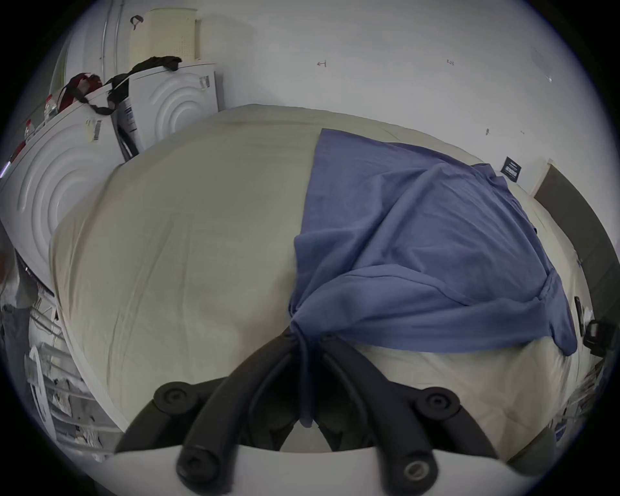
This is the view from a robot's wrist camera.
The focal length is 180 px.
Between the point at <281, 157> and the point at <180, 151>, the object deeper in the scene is the point at <180, 151>.
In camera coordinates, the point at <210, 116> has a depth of 60 centimeters.
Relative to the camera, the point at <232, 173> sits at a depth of 25 centimeters.
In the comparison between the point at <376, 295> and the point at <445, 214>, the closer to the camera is the point at <376, 295>.
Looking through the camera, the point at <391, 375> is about 10 centimeters away.
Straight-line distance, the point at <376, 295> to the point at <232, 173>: 26 centimeters.
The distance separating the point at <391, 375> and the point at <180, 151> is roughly 56 centimeters.
